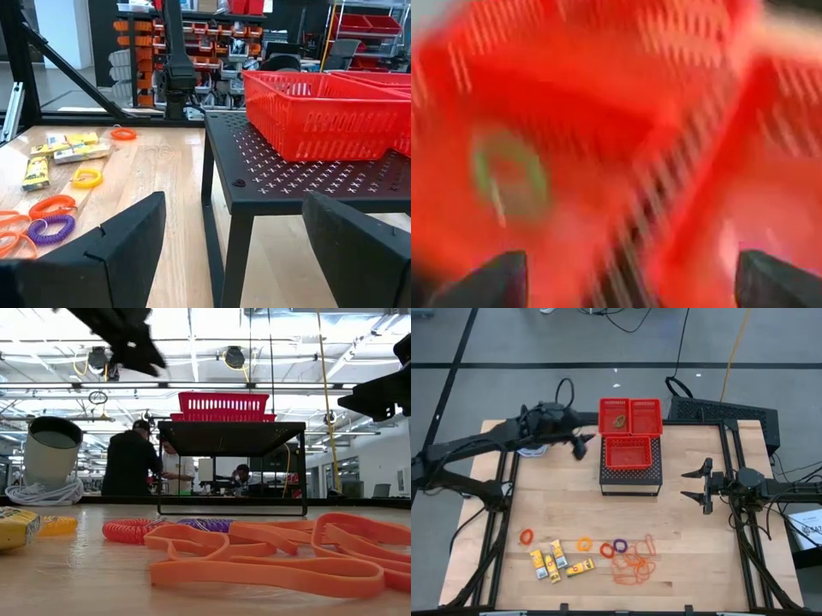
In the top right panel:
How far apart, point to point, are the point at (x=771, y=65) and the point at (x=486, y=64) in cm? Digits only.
15.1
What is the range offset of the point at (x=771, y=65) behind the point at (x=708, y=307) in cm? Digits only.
8.5
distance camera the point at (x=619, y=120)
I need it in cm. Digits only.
27.0
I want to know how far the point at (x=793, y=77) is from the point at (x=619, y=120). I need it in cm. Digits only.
9.3
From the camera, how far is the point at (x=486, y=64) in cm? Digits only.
29.3
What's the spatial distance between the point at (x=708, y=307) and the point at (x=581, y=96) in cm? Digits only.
12.4
